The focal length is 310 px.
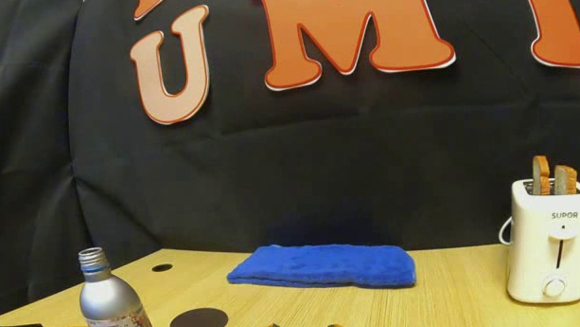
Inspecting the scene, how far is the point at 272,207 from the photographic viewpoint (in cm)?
59.6

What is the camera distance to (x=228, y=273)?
1.776ft

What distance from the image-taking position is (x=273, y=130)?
1.842 feet

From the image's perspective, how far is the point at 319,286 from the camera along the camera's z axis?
43.5 cm

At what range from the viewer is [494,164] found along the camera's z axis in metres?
0.405

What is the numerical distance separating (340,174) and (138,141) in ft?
1.758

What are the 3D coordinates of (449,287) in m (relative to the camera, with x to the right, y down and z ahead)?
(0.229, 0.194, 0.347)

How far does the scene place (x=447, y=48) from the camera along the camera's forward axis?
0.400m

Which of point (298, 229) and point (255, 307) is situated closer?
point (255, 307)

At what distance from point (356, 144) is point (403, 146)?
0.081 m

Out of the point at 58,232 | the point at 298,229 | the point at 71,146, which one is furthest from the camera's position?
the point at 71,146

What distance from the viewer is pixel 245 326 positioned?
0.341 m

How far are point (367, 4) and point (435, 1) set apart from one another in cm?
11.8

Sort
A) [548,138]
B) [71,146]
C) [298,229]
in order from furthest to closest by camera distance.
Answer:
[71,146] > [298,229] > [548,138]

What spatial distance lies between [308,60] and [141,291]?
595mm

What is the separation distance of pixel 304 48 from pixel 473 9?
31.1cm

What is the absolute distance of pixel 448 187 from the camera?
44.9 cm

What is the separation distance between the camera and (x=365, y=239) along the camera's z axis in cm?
53.0

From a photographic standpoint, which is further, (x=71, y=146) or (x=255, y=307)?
(x=71, y=146)

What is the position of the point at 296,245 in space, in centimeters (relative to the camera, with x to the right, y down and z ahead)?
(1.3, 19.1, 59.4)

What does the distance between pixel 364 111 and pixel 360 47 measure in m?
0.126

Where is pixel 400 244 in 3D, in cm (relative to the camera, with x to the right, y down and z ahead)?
(20.5, 16.4, 50.6)

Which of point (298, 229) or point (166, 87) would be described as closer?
point (298, 229)
